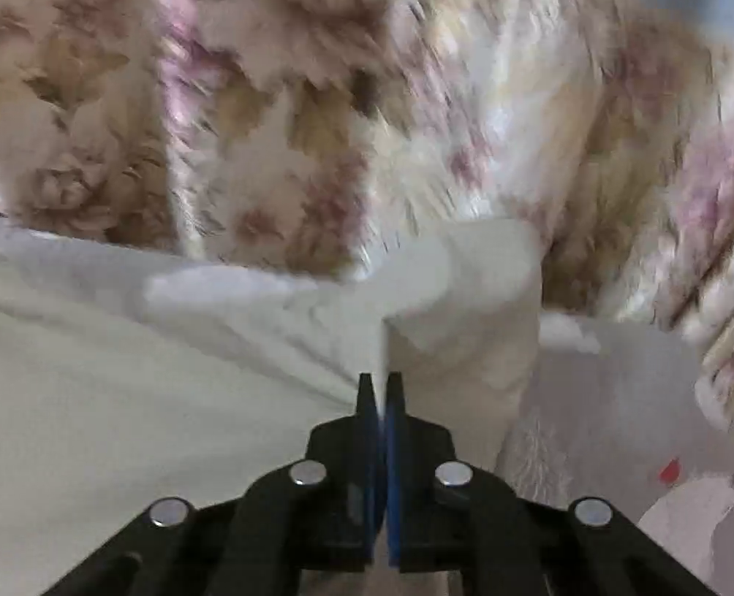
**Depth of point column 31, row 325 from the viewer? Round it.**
26 centimetres

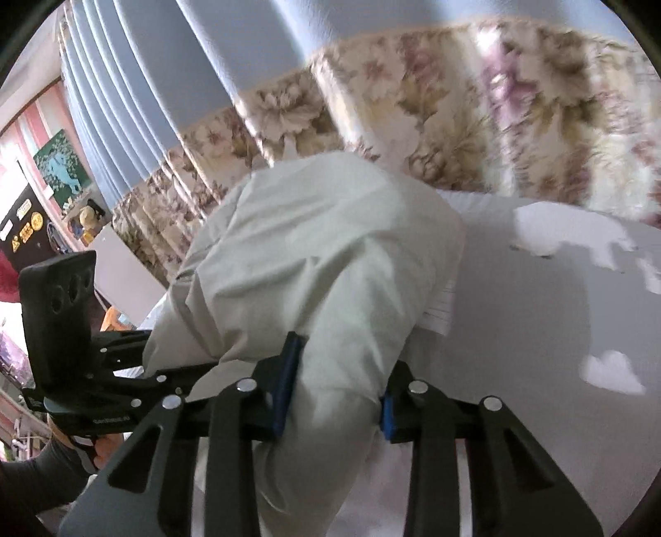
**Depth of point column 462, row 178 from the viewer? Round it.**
42 centimetres

